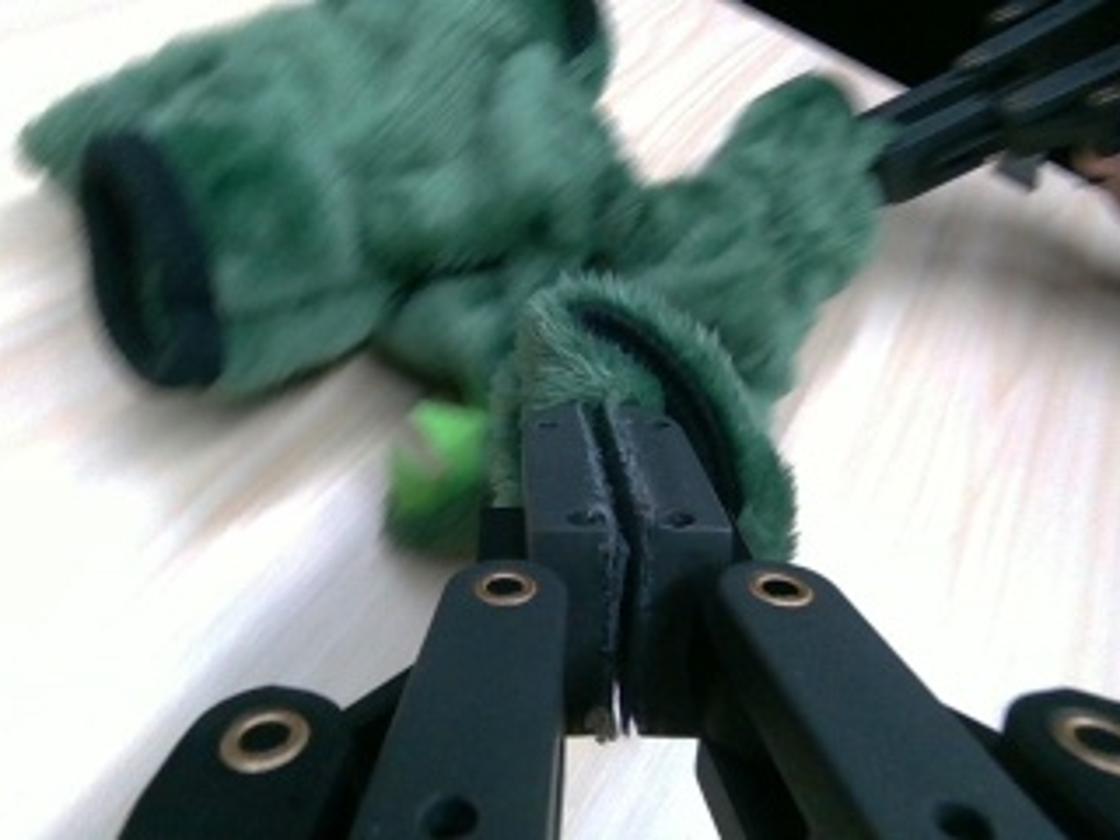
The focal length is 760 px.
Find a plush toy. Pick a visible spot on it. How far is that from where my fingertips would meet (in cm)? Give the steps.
Where the fingertips would meet: at (593, 470), depth: about 11.4 cm
Plush toy: at (351, 180), depth: about 16.9 cm
Ahead = object depth - fingertip depth = 16.9 - 11.4 = 5.5 cm
Right of the fingertips: about -4.9 cm
Down from the fingertips: about -6.1 cm
Straight-line distance = sqrt(ahead^2 + right^2 + down^2) = sqrt(5.5^2 + (-4.9)^2 + (-6.1)^2) = 9.6 cm
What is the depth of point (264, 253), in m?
0.159
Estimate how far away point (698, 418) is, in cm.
12.5
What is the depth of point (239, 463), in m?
0.177
